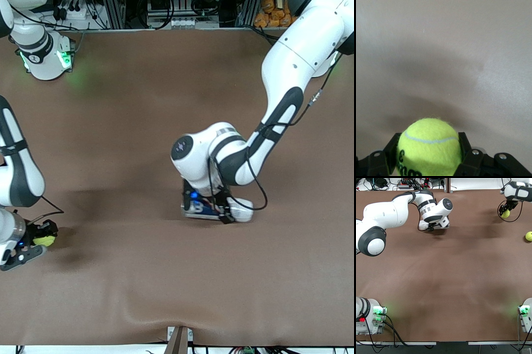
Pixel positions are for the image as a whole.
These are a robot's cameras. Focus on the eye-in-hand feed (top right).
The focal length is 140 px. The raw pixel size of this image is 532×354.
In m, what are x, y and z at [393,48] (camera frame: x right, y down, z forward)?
(-0.072, -0.057, 0.201)

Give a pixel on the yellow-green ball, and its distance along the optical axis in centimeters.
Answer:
(429, 146), 10.9 centimeters

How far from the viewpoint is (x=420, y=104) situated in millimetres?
204

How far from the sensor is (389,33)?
0.20 metres

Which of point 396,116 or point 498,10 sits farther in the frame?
point 396,116

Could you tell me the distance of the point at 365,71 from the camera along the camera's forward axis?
0.21 m

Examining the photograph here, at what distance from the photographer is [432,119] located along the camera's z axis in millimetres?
136

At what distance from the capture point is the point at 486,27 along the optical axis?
0.19 meters

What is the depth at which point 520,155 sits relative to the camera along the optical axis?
19.8 centimetres

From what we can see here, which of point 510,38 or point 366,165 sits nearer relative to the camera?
point 366,165

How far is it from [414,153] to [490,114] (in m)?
0.13

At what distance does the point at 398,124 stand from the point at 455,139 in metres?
0.12

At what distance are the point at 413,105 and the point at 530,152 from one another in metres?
0.18

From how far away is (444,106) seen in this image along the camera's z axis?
20.2cm

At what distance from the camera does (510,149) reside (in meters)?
0.20

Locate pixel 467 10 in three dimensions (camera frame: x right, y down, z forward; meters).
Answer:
(0.031, -0.102, 0.187)

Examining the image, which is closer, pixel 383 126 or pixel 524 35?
pixel 524 35

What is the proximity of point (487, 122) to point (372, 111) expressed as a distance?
0.17 m
